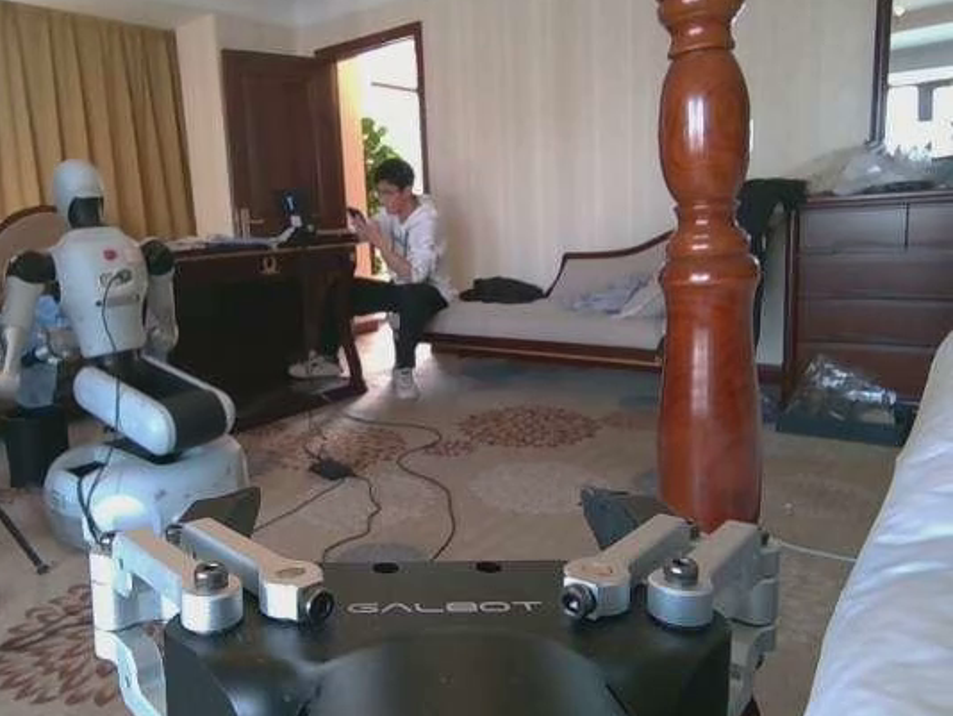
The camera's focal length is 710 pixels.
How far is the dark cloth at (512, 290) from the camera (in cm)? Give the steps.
Physical size ≈ 42.5 cm
Edges: (468, 290), (541, 290)
Size in pixels = 541 - 468 = 73 px
Distance = focal length * physical size / size in pixels = 710 * 42.5 / 73 = 413.4 cm
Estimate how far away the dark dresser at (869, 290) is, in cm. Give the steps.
Physical size ≈ 67.6 cm
Edges: (867, 372), (873, 197)
Size in pixels = sqrt((873 - 867)^2 + (372 - 197)^2) = 175 px
Distance = focal length * physical size / size in pixels = 710 * 67.6 / 175 = 274.3 cm
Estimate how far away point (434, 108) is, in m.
4.41
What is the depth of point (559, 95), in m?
3.88
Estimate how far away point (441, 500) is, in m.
2.23
